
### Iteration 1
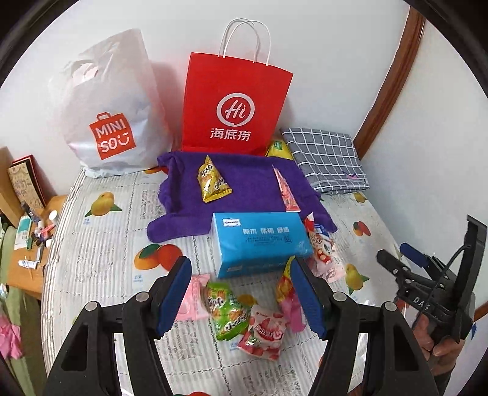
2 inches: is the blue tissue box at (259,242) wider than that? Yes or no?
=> yes

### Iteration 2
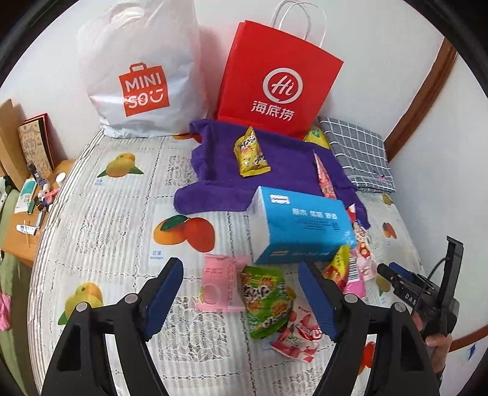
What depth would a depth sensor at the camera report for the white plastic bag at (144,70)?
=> about 8.4 inches
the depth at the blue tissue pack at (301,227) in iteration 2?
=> about 8.7 inches
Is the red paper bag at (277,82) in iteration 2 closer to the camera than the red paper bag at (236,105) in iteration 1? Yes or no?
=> yes
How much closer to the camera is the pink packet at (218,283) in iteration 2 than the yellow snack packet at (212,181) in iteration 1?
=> 6.8 inches
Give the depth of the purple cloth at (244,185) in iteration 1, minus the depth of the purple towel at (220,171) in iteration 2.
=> 4.2 inches
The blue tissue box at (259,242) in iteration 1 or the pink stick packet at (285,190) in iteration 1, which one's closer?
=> the blue tissue box
